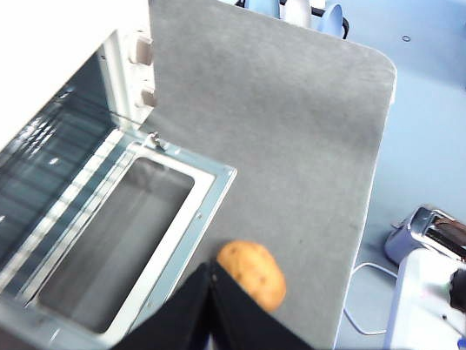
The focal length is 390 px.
Left of the end effector or right of it, where's the potato?
Answer:
right
Is the potato still farther away than 16 cm along the line the tool tip is pointing? Return a boolean.
Answer:
true
